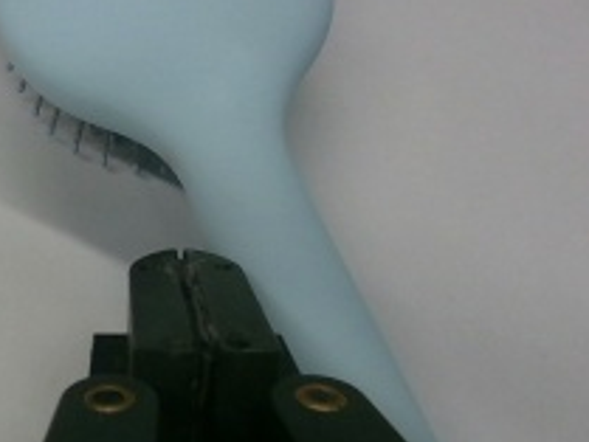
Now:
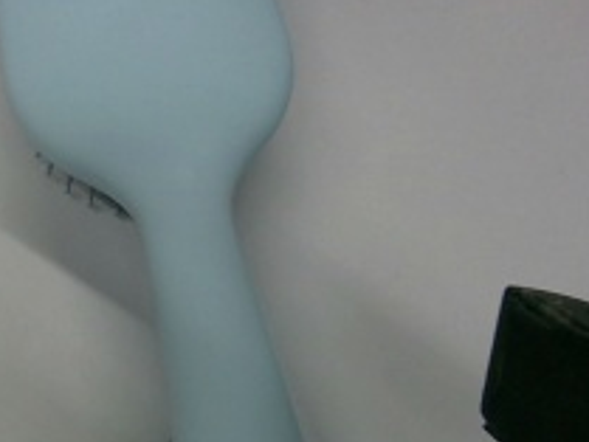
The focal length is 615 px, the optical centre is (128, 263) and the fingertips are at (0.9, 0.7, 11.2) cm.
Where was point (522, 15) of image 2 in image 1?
out of view
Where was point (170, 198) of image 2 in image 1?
[211, 130]
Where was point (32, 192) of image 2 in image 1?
[32, 160]
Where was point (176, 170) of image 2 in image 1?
[213, 97]
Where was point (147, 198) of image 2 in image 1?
[183, 133]
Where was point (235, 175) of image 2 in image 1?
[283, 97]
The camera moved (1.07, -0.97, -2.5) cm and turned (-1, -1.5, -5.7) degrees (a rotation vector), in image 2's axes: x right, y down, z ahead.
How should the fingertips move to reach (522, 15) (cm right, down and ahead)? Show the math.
Same point in image 1: out of view, so can't triangulate
Depth ≈ 19.3 cm
Right of the camera ≈ 12.5 cm
Down from the camera ≈ -7.9 cm
From the fingertips = (right, down, depth) − fingertips = (12.5, -7.9, 19.3) − (0.9, 0.7, 11.2) = (11.6, -8.6, 8.1) cm
Between the fingers? no
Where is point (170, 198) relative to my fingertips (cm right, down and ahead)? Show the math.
Same point in image 1: (211, 130)
Lens distortion: small
With the camera's turn undone = (211, 130) rotated by (1, 1.5, 5.7) degrees = (241, 128)
Disparity in x = 241 − 170 = 71 px
Pixels from centre = 241 − 128 = 113 px
Depth = (focal length × move right − pixels from centre × move ahead) / disparity = (615 × 1.07 − 113 × (-2.5)) / 71 = (658.05 − (-282.5)) / 71 = 940.55 / 71 = 13.2 cm
Right of the camera = (x − centre x) × depth / focal length = (170 − 128) × 13.2 / 615 = 0.9 cm
Down from the camera = (y − centre y) × depth / focal length = (198 − 263) × 13.2 / 615 = -1.4 cm
From the fingertips = (right, down, depth) − fingertips = (0.9, -1.4, 13.2) − (0.9, 0.7, 11.2) = (0.0, -2.1, 2.0) cm
Between the fingers? no
